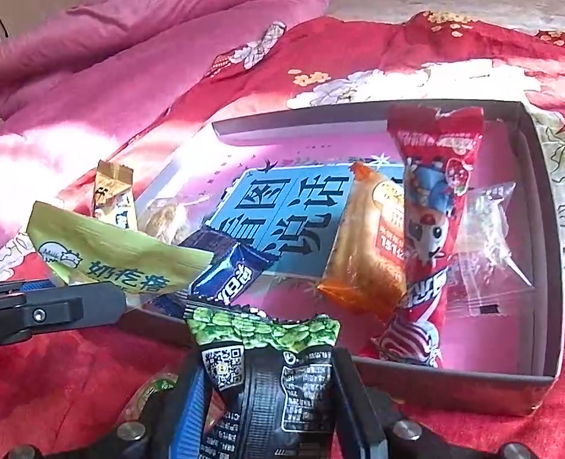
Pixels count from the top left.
Between pixel <358, 147> and the pink quilt seen at <153, 23>, the object deeper in the scene is the pink quilt seen at <153, 23>.
The orange packet seen at <367, 243> is at a depth of 17.9 cm.
Seen from the camera, of pixel <174, 256> and the red packet seen at <434, 213> the further one is pixel <174, 256>.
Looking at pixel <243, 119> and pixel <87, 400>, the one further back is pixel <243, 119>.
From where the picture was taken, pixel <254, 201> is about 29.8 cm away.
The red packet seen at <434, 213> and pixel <254, 201> sit about 18.8 cm from each other.
